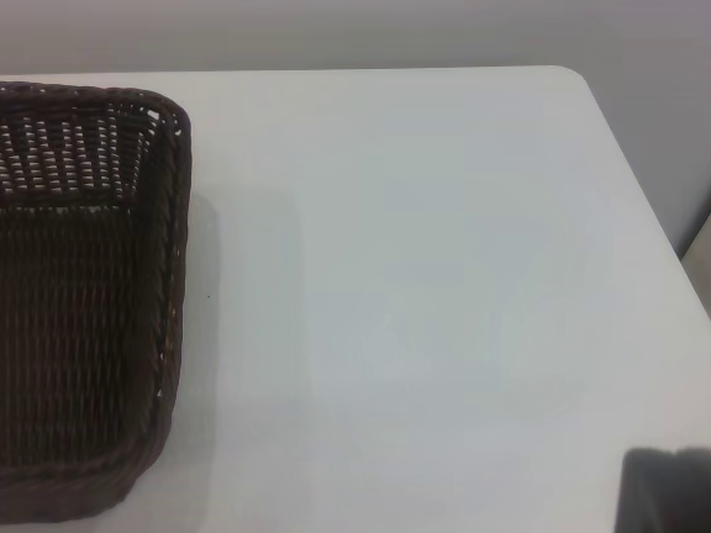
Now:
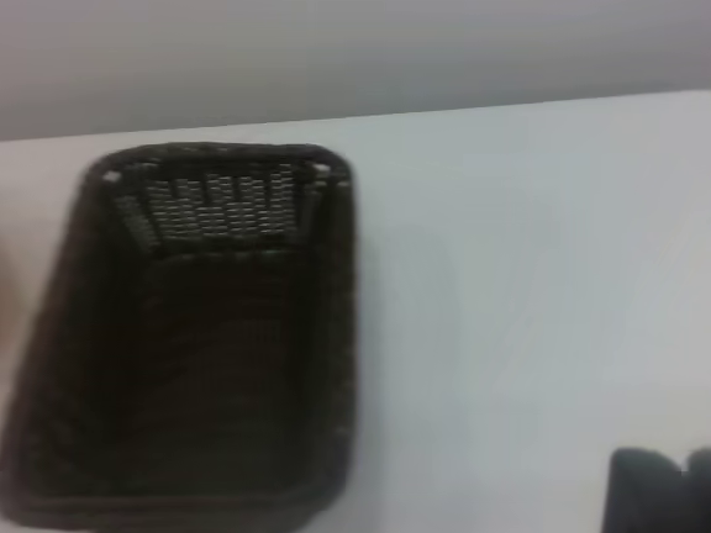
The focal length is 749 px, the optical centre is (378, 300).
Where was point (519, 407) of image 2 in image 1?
[357, 375]
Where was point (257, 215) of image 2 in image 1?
[79, 166]
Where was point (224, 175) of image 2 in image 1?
[39, 120]
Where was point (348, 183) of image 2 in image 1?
[181, 132]
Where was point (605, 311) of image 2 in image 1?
[446, 280]
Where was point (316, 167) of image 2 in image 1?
[149, 114]
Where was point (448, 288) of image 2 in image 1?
[290, 253]
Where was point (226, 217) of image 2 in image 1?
[43, 168]
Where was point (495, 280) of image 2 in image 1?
[339, 247]
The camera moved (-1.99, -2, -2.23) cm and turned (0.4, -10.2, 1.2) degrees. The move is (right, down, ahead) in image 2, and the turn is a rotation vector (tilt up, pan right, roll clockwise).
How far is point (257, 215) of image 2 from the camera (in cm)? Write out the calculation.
Match in image 1: (79, 166)
Lens distortion: small
Corrected for the turn = (79, 166) rotated by (-0.4, 10.2, -1.2) degrees = (223, 183)
Disparity in x = 223 - 257 = -34 px
Pixels from centre = 223 - 378 = -155 px
Depth = (focal length · move right - pixels from centre · move ahead) / disparity = (749 · (-1.99) - (-155) · (-2.23)) / (-34) = (-1490.51 - 345.65) / (-34) = -1836.16 / (-34) = 54.0 cm
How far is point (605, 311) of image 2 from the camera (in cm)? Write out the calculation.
Match in image 1: (446, 280)
Lens distortion: small
Corrected for the turn = (446, 280) rotated by (-0.4, 10.2, -1.2) degrees = (584, 282)
Disparity in y = 282 - 311 = -29 px
Pixels from centre = 282 - 300 = -18 px
Depth = (focal length · move down - pixels from centre · move ahead) / disparity = (749 · (-2) - (-18) · (-2.23)) / (-29) = (-1498 - 40.14) / (-29) = -1538.14 / (-29) = 53.0 cm
